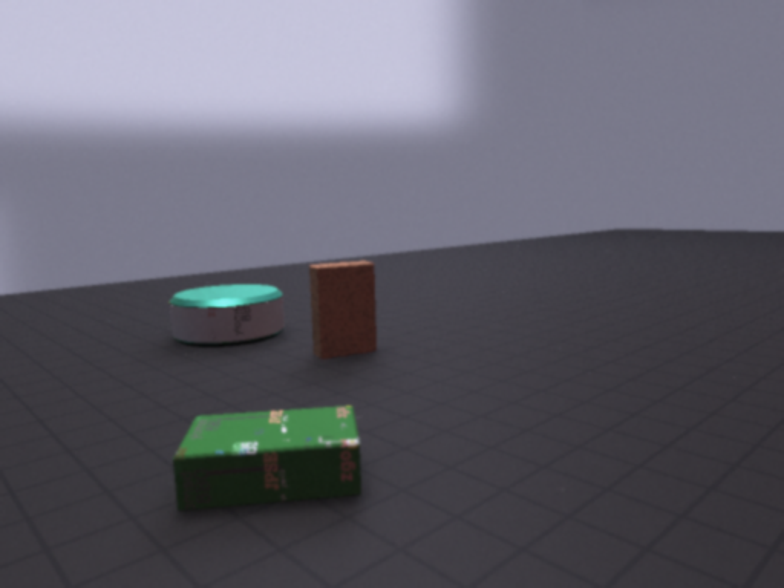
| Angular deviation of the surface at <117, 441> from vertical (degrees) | 90 |
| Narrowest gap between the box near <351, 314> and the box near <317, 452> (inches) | 5.8 |
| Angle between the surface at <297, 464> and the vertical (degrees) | 0 |
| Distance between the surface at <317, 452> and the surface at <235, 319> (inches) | 9.4 |
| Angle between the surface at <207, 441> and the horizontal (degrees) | 0 |
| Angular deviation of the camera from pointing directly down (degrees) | 81 |
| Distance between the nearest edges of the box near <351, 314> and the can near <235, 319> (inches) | 2.2 |
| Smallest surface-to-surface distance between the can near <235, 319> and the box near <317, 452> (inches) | 7.6 |
